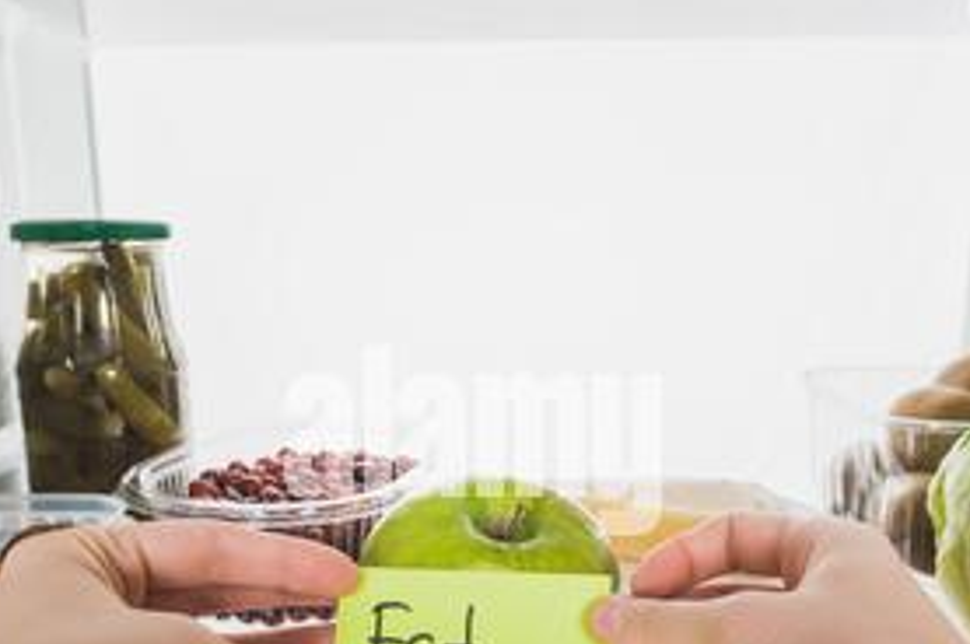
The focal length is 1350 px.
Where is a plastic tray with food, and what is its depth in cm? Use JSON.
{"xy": [274, 495], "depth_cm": 53.3}
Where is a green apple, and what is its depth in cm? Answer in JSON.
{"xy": [492, 533], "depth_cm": 46.6}
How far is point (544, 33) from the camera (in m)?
0.506
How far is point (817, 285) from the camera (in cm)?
52.0
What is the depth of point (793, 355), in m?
0.532
